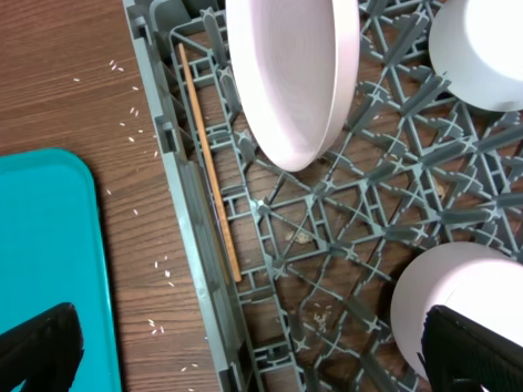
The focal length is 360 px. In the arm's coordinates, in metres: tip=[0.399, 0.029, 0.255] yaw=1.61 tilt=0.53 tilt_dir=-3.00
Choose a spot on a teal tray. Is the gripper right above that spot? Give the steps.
Teal tray: at (1, 247)
Spot straight below the gripper: (266, 254)
Offset right in the image: about -0.278 m
Offset up in the image: about 0.001 m
Image right, in the arm's axes = (cos(yaw), sin(yaw)) = (cos(1.61), sin(1.61)) = (-0.039, 0.999)
Image up, in the arm's axes = (-sin(yaw), cos(yaw)) = (-0.999, -0.039)
Move = offset right * image right + offset up * image up = -0.278 * (-0.039, 0.999) + 0.001 * (-0.999, -0.039) = (0.010, -0.278) m
Goal = tip + move = (0.399, 0.029) + (0.010, -0.278) = (0.409, -0.249) m
Length of the move = sqrt(0.010^2 + (-0.278)^2) = 0.278 m
Lined up (within 0.02 m)? 0.278 >= 0.02, so no
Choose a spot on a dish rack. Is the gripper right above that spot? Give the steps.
Dish rack: at (439, 172)
Spot straight below the gripper: (266, 254)
Offset right in the image: about 0.159 m
Offset up in the image: about 0.078 m
Image right, in the arm's axes = (cos(yaw), sin(yaw)) = (cos(1.61), sin(1.61)) = (-0.039, 0.999)
Image up, in the arm's axes = (-sin(yaw), cos(yaw)) = (-0.999, -0.039)
Move = offset right * image right + offset up * image up = 0.159 * (-0.039, 0.999) + 0.078 * (-0.999, -0.039) = (-0.084, 0.156) m
Goal = tip + move = (0.399, 0.029) + (-0.084, 0.156) = (0.315, 0.185) m
Length of the move = sqrt((-0.084)^2 + 0.156^2) = 0.177 m
Lined up (within 0.02 m)? 0.177 >= 0.02, so no
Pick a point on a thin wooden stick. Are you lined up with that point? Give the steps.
Thin wooden stick: at (181, 48)
Spot straight below the gripper: (266, 254)
Offset right in the image: about -0.087 m
Offset up in the image: about 0.204 m
Image right, in the arm's axes = (cos(yaw), sin(yaw)) = (cos(1.61), sin(1.61)) = (-0.039, 0.999)
Image up, in the arm's axes = (-sin(yaw), cos(yaw)) = (-0.999, -0.039)
Move = offset right * image right + offset up * image up = -0.087 * (-0.039, 0.999) + 0.204 * (-0.999, -0.039) = (-0.200, -0.095) m
Goal = tip + move = (0.399, 0.029) + (-0.200, -0.095) = (0.199, -0.066) m
Length of the move = sqrt((-0.200)^2 + (-0.095)^2) = 0.221 m
Lined up (within 0.02 m)? 0.221 >= 0.02, so no
